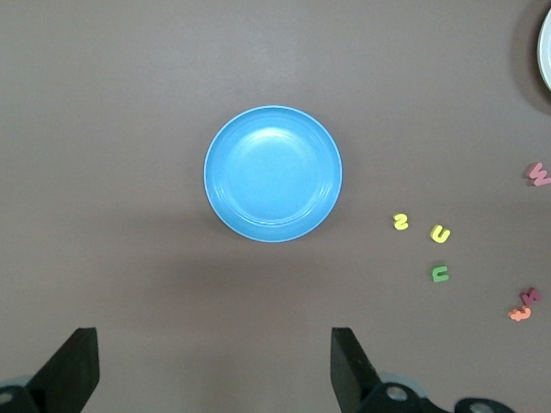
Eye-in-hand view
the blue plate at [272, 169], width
0.196m
